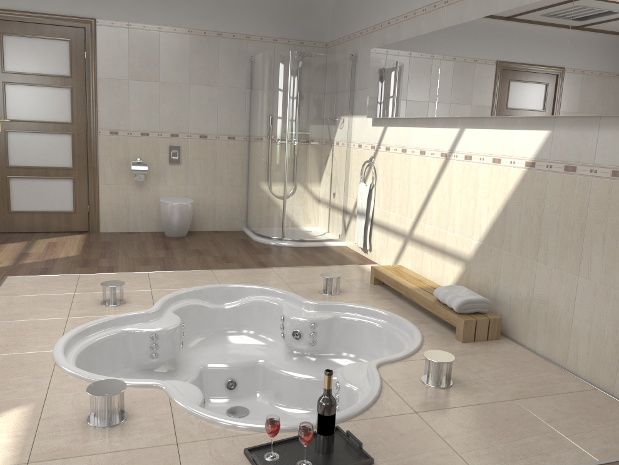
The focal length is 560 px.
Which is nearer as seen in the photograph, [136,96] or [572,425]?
[572,425]

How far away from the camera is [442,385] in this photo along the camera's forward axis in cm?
264

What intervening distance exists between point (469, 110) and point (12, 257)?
3.80 metres

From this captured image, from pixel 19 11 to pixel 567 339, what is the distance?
5.39 metres

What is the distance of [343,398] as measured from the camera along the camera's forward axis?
9.05 ft

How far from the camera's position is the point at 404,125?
14.9 ft

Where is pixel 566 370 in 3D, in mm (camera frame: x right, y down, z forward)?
(1342, 717, 2894)

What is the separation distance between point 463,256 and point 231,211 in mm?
3151

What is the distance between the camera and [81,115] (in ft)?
18.3

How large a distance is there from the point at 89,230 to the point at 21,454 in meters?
4.16

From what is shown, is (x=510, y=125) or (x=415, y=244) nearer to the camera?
(x=510, y=125)

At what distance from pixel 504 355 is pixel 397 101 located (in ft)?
7.46

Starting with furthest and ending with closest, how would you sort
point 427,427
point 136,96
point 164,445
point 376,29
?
point 136,96 → point 376,29 → point 427,427 → point 164,445

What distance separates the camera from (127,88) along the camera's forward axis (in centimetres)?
566

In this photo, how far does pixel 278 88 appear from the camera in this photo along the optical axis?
5.41m

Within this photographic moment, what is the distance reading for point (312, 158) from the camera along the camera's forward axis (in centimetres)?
551

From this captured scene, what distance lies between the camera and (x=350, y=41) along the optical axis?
18.3 ft

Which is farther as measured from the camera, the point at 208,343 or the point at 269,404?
the point at 208,343

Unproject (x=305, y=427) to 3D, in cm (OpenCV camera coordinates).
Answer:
(-2, 68, 194)

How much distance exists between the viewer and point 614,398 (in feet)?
8.53

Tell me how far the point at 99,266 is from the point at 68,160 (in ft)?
5.55

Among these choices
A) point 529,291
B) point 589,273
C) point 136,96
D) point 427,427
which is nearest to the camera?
point 427,427

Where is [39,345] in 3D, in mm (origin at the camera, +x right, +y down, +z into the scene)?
(-1398, 585, 2882)
